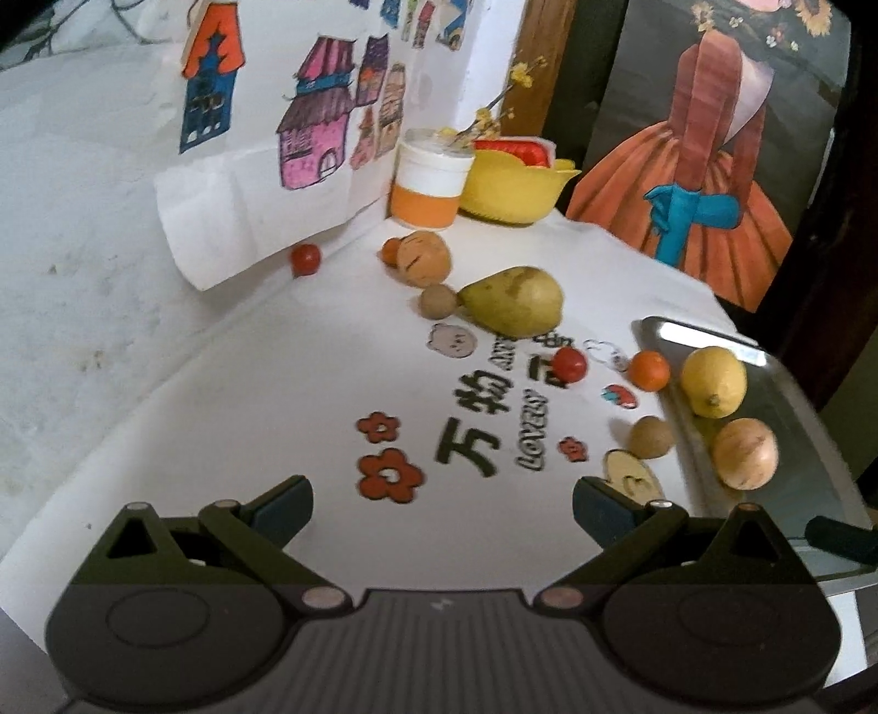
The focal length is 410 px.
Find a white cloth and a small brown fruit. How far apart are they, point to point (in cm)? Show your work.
White cloth: at (264, 396), depth ~ 19.9 cm
Small brown fruit: at (438, 301), depth ~ 28.4 cm
Difference across the image ~ 11.0 cm
Depth difference = 28.4 - 19.9 = 8.5 cm
Total distance = sqrt(difference across the image**2 + depth difference**2) = sqrt(11.0**2 + 8.5**2) = 13.9 cm
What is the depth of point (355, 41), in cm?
20.7
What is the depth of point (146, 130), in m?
0.116
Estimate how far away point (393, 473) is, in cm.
18.4
